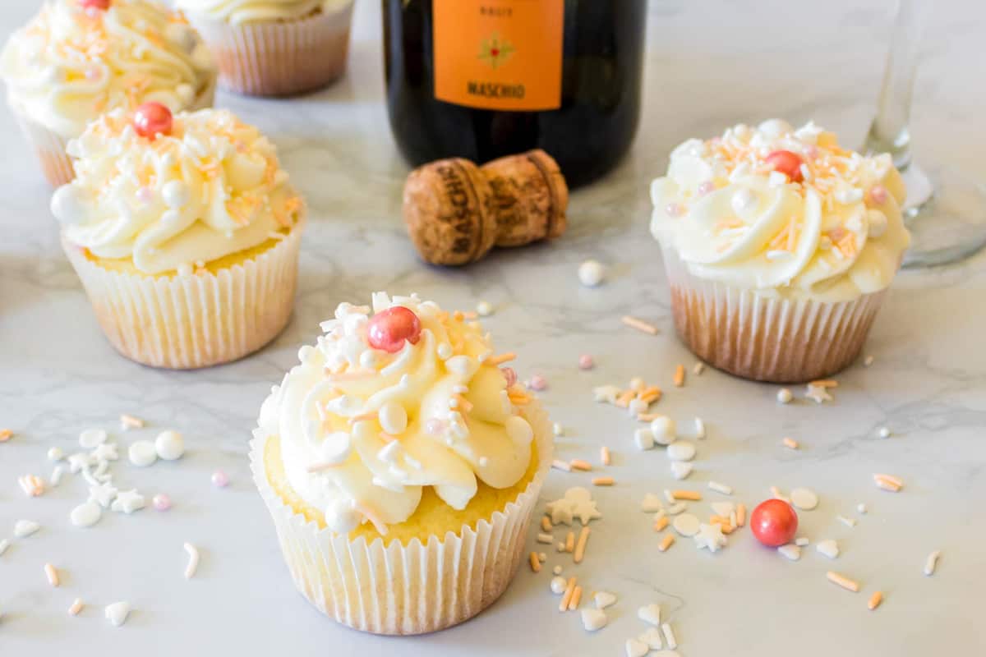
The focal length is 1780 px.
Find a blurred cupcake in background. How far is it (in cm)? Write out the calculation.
Pixel: (181, 235)
Edge pixels: (126, 110), (237, 356)
Span in the image = √((237 − 126)² + (356 − 110)²) = 270 px
True span ≈ 7.4 cm
Depth = focal length × true span / span in the image = 1780 × 7.4 / 270 = 48.8 cm
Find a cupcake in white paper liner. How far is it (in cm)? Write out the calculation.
Pixel: (401, 470)
Edge pixels: (395, 300), (407, 633)
Span in the image = √((407 − 395)² + (633 − 300)²) = 333 px
True span ≈ 7.7 cm
Depth = focal length × true span / span in the image = 1780 × 7.7 / 333 = 41.2 cm
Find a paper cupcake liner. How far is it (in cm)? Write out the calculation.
Pixel: (410, 567)
Edge pixels: (292, 573), (522, 544)
Span in the image = √((522 − 292)² + (573 − 544)²) = 232 px
True span ≈ 5.4 cm
Depth = focal length × true span / span in the image = 1780 × 5.4 / 232 = 41.4 cm
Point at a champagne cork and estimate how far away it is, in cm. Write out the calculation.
Pixel: (482, 205)
Edge pixels: (405, 221), (567, 189)
Span in the image = √((567 − 405)² + (221 − 189)²) = 165 px
True span ≈ 5.0 cm
Depth = focal length × true span / span in the image = 1780 × 5.0 / 165 = 53.9 cm
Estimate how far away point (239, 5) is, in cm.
60.9
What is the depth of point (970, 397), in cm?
49.4
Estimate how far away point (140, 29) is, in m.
0.560
